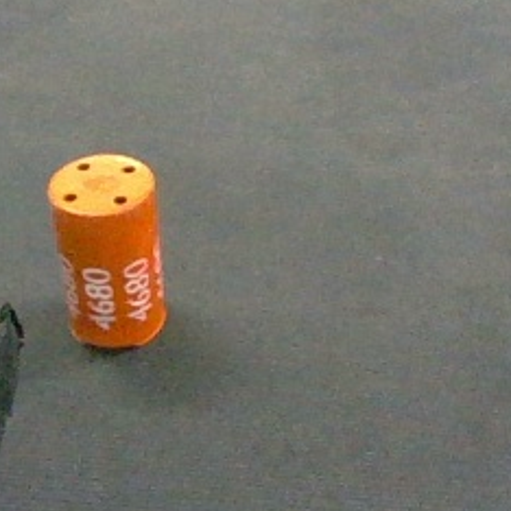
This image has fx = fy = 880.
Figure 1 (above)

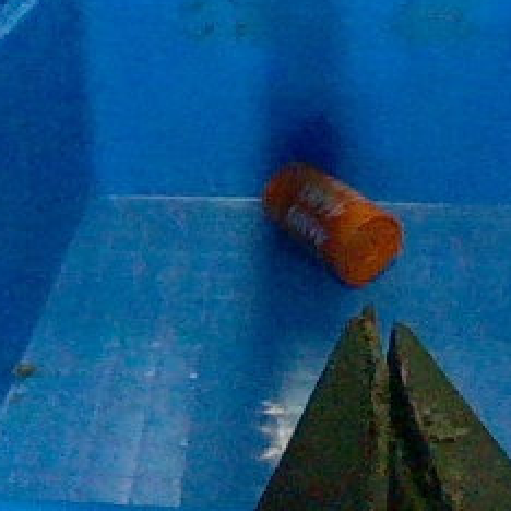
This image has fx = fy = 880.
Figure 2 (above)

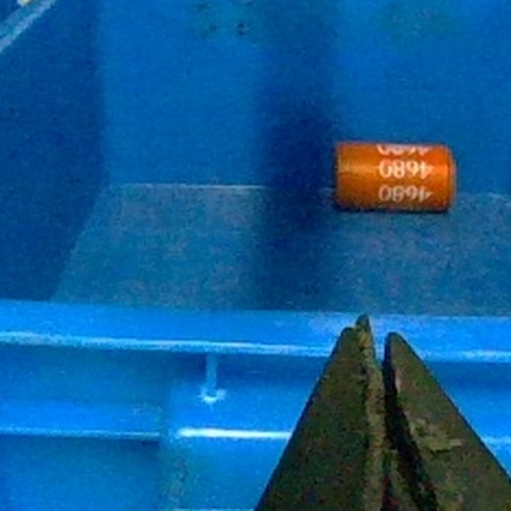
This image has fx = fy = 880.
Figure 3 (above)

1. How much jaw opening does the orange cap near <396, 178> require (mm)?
44 millimeters
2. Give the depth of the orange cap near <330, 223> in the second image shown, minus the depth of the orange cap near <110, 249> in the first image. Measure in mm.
131 millimeters
